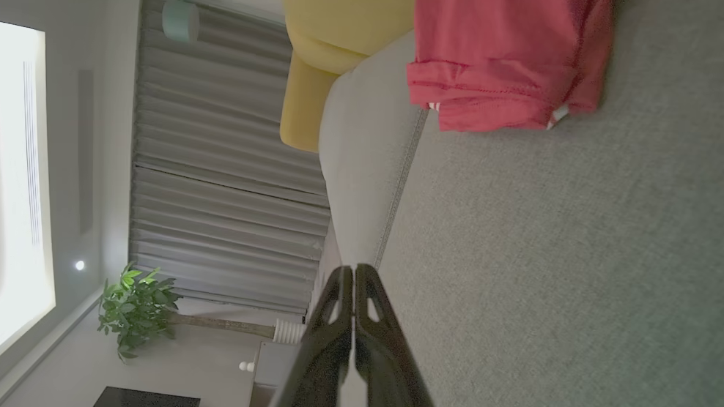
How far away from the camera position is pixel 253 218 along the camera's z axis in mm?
3824

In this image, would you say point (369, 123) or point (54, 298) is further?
point (54, 298)

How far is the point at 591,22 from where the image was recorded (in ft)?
0.54

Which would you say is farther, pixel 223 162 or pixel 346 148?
pixel 223 162

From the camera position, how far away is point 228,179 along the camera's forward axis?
3.68 meters

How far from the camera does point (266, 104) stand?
3545mm

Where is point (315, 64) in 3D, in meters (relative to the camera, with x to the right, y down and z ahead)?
(-0.285, -0.844, 2.311)

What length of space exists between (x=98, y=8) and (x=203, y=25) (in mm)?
809

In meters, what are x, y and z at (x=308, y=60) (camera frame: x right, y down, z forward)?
(-0.318, -0.847, 2.260)

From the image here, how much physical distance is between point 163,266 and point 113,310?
90.5cm

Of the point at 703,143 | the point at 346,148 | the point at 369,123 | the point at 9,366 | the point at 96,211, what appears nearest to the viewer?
the point at 703,143

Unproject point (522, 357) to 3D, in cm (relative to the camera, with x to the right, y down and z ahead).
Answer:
(7.6, 7.3, 16.6)

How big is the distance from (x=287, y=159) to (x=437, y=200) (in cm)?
352.9

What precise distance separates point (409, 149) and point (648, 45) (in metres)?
0.44

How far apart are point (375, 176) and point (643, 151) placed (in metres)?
0.52

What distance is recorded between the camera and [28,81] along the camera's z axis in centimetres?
241.3

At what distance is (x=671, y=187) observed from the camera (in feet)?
0.41

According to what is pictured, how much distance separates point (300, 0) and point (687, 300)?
1.04m

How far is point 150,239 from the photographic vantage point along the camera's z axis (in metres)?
3.74

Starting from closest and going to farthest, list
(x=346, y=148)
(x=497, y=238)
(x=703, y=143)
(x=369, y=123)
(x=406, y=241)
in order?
(x=703, y=143) < (x=497, y=238) < (x=406, y=241) < (x=369, y=123) < (x=346, y=148)

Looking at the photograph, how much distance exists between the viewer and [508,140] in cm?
22.1

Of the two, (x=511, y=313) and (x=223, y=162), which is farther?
(x=223, y=162)

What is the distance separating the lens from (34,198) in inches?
102.50
